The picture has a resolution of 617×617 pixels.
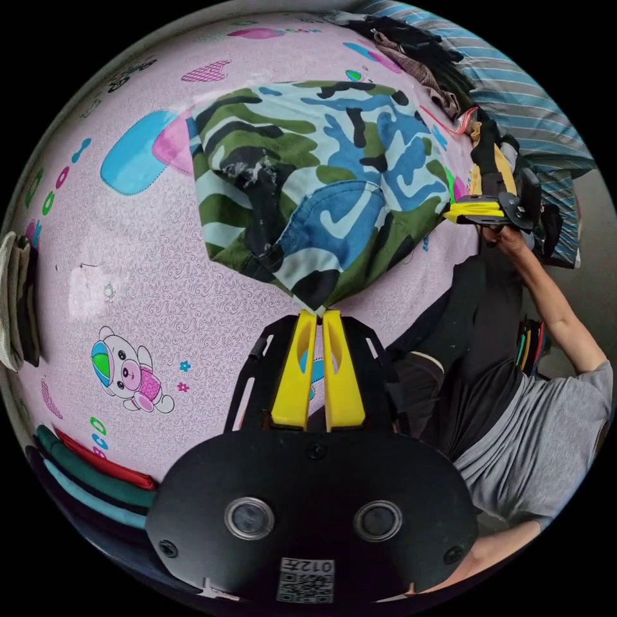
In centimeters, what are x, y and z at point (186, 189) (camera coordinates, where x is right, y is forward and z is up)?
(-15.2, 15.9, 15.1)

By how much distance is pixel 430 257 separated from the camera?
1.067 ft

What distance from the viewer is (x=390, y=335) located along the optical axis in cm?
31.9

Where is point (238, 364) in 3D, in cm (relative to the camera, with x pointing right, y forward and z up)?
(-9.8, 22.8, -6.9)

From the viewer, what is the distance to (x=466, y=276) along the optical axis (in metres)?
0.316

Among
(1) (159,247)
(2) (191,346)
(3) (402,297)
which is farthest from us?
(3) (402,297)

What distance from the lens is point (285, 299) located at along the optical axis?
0.770 feet

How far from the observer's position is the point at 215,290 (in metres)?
0.201

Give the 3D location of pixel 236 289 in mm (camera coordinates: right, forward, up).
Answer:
(-90, 210, 30)

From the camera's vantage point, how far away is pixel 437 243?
1.076 ft

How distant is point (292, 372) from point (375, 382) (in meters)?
0.038

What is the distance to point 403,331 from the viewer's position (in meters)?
0.332

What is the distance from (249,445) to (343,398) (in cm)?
4.0

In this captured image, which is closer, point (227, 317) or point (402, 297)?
point (227, 317)

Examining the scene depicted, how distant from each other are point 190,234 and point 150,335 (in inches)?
5.39

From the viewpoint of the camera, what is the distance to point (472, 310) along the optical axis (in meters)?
0.311

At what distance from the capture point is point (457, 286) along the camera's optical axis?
33.2cm

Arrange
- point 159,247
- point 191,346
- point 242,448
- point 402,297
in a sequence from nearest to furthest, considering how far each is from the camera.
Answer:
point 242,448 < point 159,247 < point 191,346 < point 402,297

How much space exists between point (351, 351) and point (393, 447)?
5.0 cm

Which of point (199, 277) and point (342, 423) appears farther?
point (199, 277)

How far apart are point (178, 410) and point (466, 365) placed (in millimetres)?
595

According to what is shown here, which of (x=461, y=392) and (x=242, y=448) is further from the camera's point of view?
(x=461, y=392)

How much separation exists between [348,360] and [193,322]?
0.654 ft
